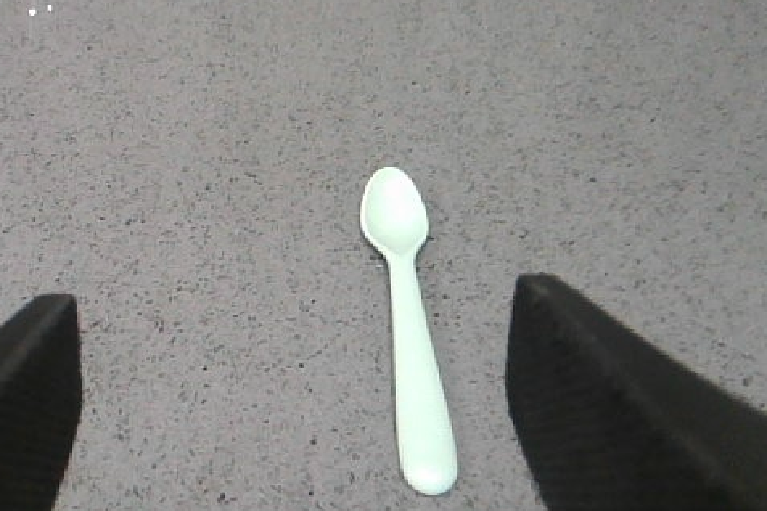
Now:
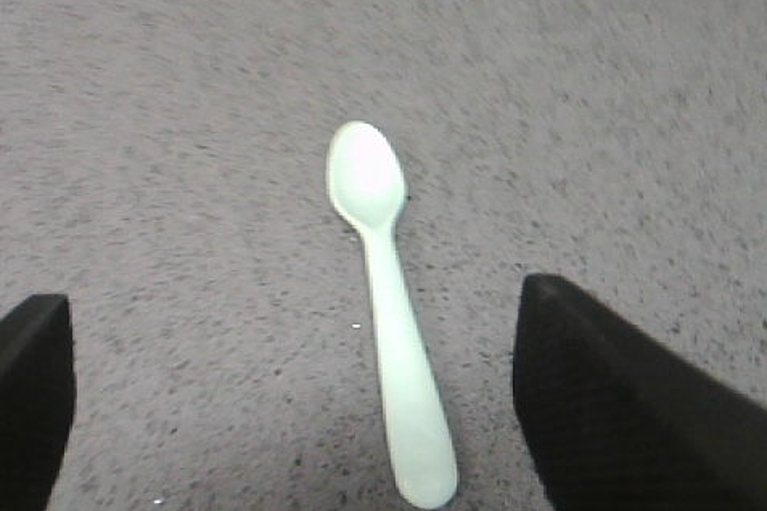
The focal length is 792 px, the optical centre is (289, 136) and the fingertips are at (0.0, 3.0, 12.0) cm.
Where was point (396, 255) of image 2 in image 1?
[416, 281]
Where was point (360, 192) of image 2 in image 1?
[389, 223]
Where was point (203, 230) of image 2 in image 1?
[245, 241]
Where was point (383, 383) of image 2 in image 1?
[396, 386]
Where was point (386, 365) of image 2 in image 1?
[400, 371]
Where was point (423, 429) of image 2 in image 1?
[429, 427]
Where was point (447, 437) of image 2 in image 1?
[450, 436]
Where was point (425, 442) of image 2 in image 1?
[430, 438]
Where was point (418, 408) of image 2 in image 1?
[426, 409]
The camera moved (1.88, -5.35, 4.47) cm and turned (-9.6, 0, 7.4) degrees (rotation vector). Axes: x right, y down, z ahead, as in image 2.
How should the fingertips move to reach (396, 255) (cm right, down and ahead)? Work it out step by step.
Match in image 1: (416, 281)
Lens distortion: small
Corrected for the turn = (416, 281) rotated by (9.6, 0, -7.4) degrees = (423, 130)
Shift in y = 130 - 255 = -125 px
Pixels from centre = 130 - 136 = -6 px
Depth = (focal length · move down - pixels from centre · move ahead) / shift = (792 · (-5.35) - (-6) · 4.47) / (-125) = (-4237.2 - (-26.82)) / (-125) = -4210.38 / (-125) = 33.7 cm
Right of the camera = (x - centre x) · depth / focal length = (396 - 289) · 33.7 / 792 = 4.6 cm
Down from the camera = (y - centre y) · depth / focal length = (255 - 136) · 33.7 / 792 = 5.1 cm
From the fingertips = (right, down, depth) - fingertips = (4.6, 5.1, 33.7) - (0.0, 3.0, 12.0) = (4.6, 2.1, 21.7) cm
Between the fingers? no
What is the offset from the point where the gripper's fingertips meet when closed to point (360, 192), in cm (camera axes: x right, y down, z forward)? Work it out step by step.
Match in image 1: (389, 223)
Lens distortion: small
Corrected for the turn = (389, 223) rotated by (9.6, 0, -7.4) degrees = (390, 77)
Shift in y = 77 - 192 = -115 px
Pixels from centre = 77 - 136 = -59 px
Depth = (focal length · move down - pixels from centre · move ahead) / shift = (792 · (-5.35) - (-59) · 4.47) / (-115) = (-4237.2 - (-263.73)) / (-115) = -3973.47 / (-115) = 34.6 cm
Right of the camera = (x - centre x) · depth / focal length = (360 - 289) · 34.6 / 792 = 3.1 cm
Down from the camera = (y - centre y) · depth / focal length = (192 - 136) · 34.6 / 792 = 2.4 cm
From the fingertips = (right, down, depth) - fingertips = (3.1, 2.4, 34.6) - (0.0, 3.0, 12.0) = (3.1, -0.6, 22.6) cm
Between the fingers? no
